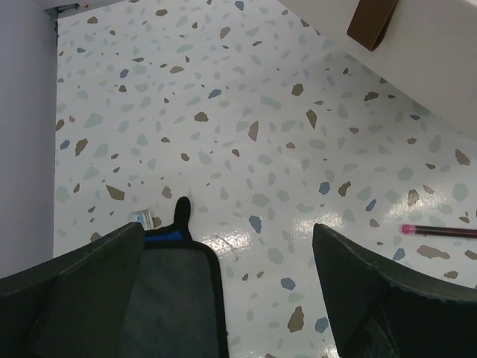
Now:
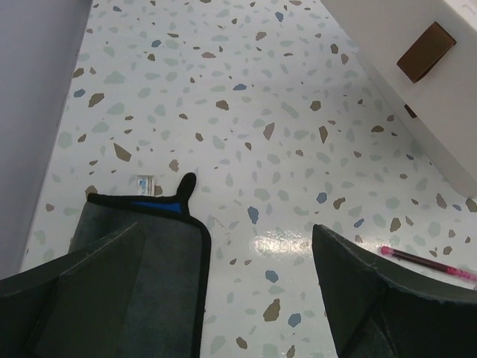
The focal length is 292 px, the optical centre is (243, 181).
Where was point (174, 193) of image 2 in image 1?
[172, 221]
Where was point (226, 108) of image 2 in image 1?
[206, 119]
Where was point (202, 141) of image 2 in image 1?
[188, 160]
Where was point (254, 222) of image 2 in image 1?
[258, 231]
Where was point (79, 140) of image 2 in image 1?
[74, 191]
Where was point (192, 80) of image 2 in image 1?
[166, 100]
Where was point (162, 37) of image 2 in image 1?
[129, 65]
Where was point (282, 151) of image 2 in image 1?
[272, 148]
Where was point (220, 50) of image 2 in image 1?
[187, 60]
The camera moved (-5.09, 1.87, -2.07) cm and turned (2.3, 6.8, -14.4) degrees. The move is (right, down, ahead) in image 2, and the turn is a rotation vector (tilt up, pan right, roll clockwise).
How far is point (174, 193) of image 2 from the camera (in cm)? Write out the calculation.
Same point in image 1: (172, 221)
Lens distortion: small
Without the rotation = (172, 221) rotated by (-2.3, -6.8, 14.4) degrees = (124, 210)
Parallax in x = 124 - 174 = -50 px
Pixels from centre = 124 - 243 = -119 px
Depth = (focal length × move right - pixels from centre × move ahead) / parallax = (292 × (-5.09) - (-119) × (-2.07)) / (-50) = (-1486.28 - 246.33) / (-50) = -1732.61 / (-50) = 34.7 cm
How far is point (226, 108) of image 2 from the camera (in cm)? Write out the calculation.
Same point in image 1: (206, 119)
Lens distortion: small
Without the rotation = (206, 119) rotated by (-2.3, -6.8, 14.4) degrees = (186, 118)
Parallax in x = 186 - 226 = -40 px
Pixels from centre = 186 - 243 = -57 px
Depth = (focal length × move right - pixels from centre × move ahead) / parallax = (292 × (-5.09) - (-57) × (-2.07)) / (-40) = (-1486.28 - 117.99) / (-40) = -1604.27 / (-40) = 40.1 cm
